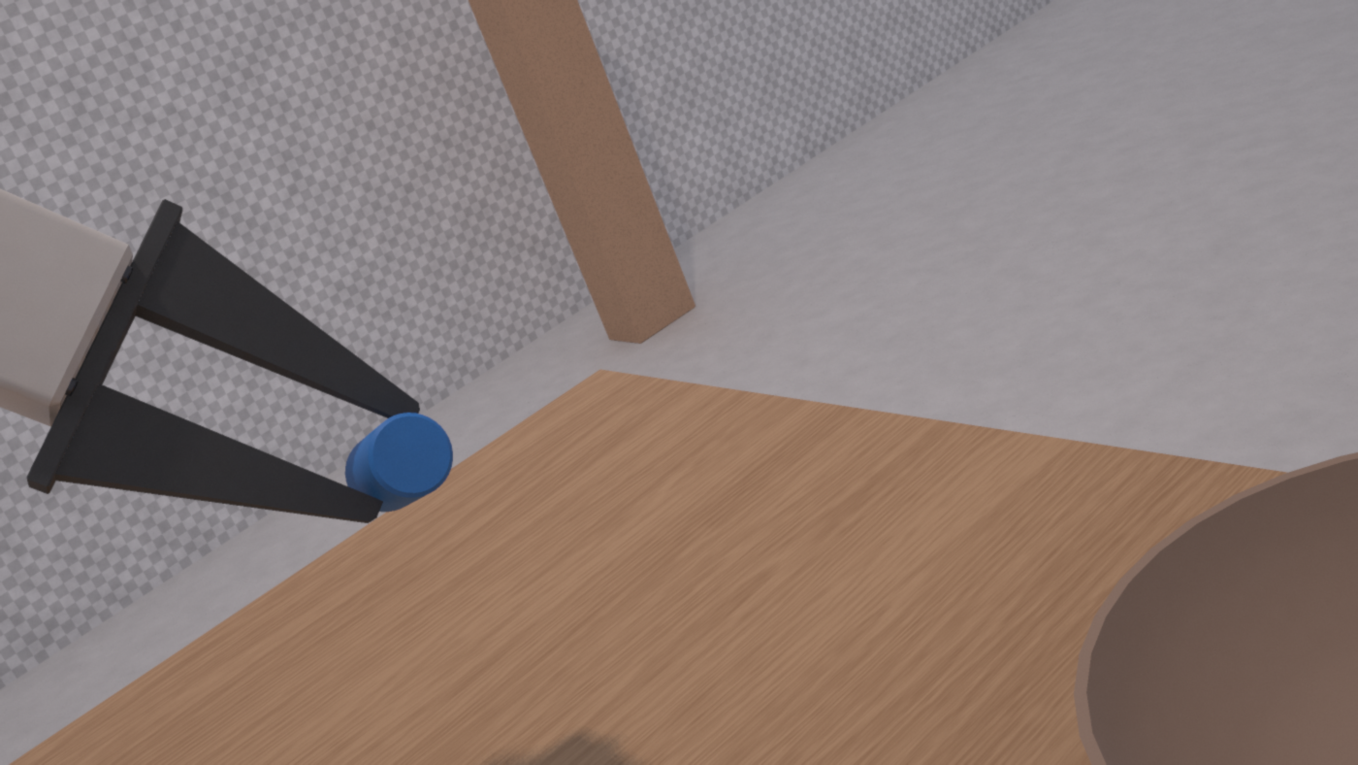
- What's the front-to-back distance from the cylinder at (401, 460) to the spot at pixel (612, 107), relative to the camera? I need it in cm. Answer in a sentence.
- The spot at pixel (612, 107) is 298 cm farther back.
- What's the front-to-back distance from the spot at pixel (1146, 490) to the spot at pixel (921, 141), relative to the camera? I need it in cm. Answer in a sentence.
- The spot at pixel (921, 141) is 369 cm farther back.
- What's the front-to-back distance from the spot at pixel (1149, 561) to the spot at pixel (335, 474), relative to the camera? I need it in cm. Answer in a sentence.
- The spot at pixel (335, 474) is 308 cm farther back.
